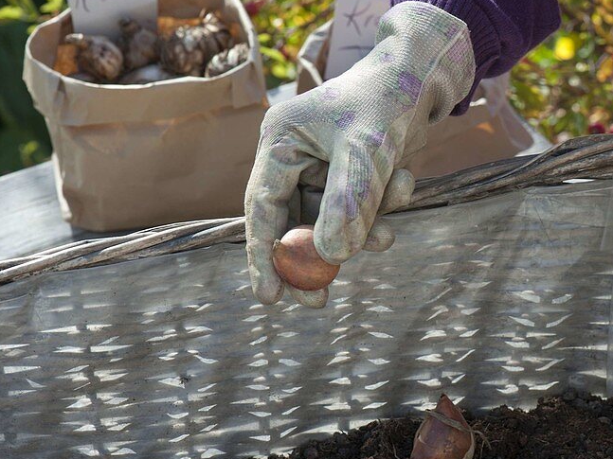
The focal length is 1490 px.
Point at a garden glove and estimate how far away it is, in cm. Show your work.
Location: (354, 143)
Endpoints: (252, 280), (450, 16)
Span in the image = √((450 − 252)² + (280 − 16)²) = 330 px
True span ≈ 18.6 cm
Depth = focal length × true span ÷ span in the image = 1490 × 18.6 ÷ 330 = 84.0 cm
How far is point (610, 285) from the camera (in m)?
0.966
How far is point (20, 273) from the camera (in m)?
0.837
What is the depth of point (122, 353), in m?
0.883
